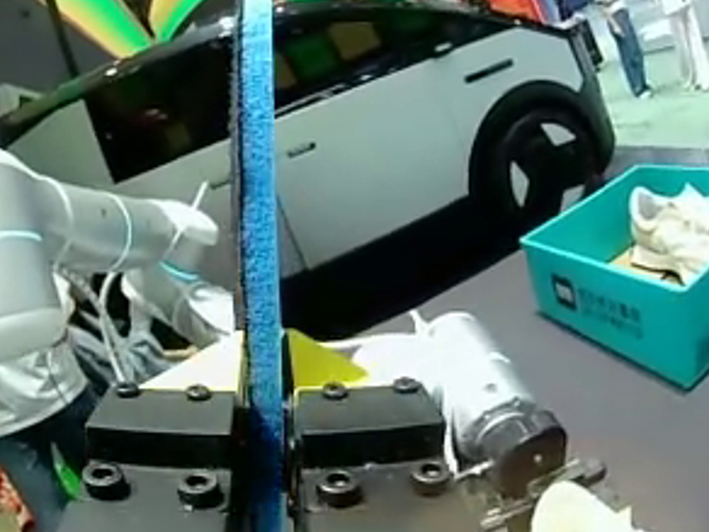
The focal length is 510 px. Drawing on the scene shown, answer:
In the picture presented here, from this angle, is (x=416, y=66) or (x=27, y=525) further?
(x=416, y=66)

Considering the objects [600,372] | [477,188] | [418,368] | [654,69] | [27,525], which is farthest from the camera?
[654,69]

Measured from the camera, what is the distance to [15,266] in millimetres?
350

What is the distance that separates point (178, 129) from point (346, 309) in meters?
1.358

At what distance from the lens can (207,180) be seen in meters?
2.590

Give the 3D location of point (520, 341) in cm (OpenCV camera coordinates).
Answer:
(27.2, 13.1, 80.9)

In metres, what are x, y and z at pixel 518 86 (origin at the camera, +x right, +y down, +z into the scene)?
(1.008, -1.013, 2.835)

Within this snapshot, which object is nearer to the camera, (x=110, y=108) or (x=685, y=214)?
(x=685, y=214)

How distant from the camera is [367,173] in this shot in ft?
9.004

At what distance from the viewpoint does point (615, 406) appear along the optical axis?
22.32 inches

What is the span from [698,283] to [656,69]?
6.141 metres

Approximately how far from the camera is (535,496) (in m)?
0.428

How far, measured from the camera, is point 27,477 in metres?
1.144

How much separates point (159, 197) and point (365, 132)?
1158 millimetres

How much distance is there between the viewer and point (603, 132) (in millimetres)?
3131

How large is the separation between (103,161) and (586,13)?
22.486ft

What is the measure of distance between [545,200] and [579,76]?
838 millimetres

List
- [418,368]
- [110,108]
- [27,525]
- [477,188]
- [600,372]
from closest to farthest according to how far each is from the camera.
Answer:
[418,368], [600,372], [27,525], [110,108], [477,188]

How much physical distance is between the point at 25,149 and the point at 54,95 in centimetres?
35.3

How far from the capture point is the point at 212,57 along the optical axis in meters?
2.528

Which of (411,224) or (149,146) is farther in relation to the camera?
(411,224)

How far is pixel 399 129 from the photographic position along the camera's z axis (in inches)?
107.34

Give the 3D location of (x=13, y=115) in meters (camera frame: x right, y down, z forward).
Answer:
(-1.955, -0.795, 2.398)
